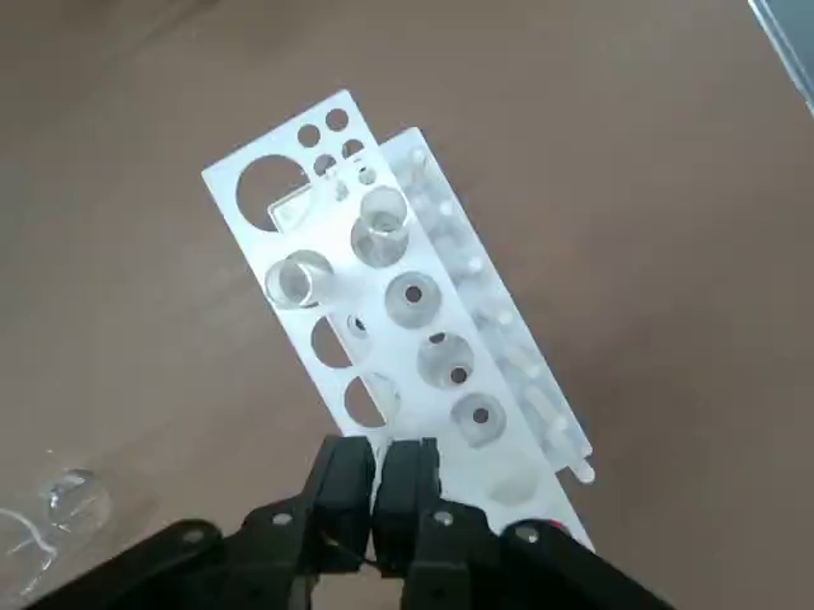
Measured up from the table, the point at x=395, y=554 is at 18 cm.
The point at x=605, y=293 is 0 cm above the table.
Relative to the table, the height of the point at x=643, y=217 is 0 cm.
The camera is 29 cm above the table.
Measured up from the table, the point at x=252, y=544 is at 21 cm.
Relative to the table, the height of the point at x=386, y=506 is 19 cm.
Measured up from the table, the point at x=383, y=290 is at 10 cm.
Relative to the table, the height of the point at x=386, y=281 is 10 cm.
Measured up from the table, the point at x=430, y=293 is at 9 cm.
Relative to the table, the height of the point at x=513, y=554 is 20 cm.
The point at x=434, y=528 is 20 cm above the table.
